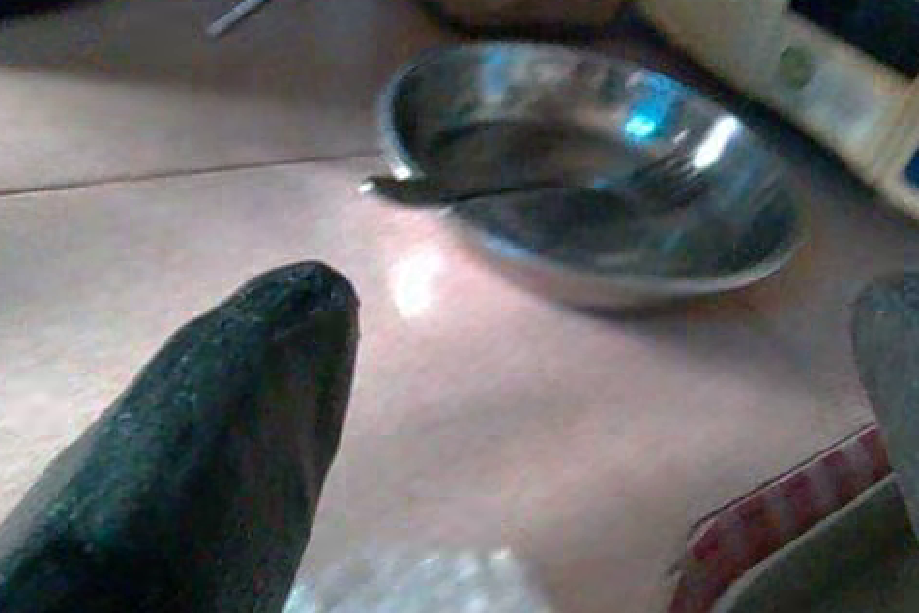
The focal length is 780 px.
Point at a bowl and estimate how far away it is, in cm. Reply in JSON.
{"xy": [482, 111], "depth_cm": 31.3}
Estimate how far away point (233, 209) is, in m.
0.257
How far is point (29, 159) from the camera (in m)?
0.255
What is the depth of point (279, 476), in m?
0.073
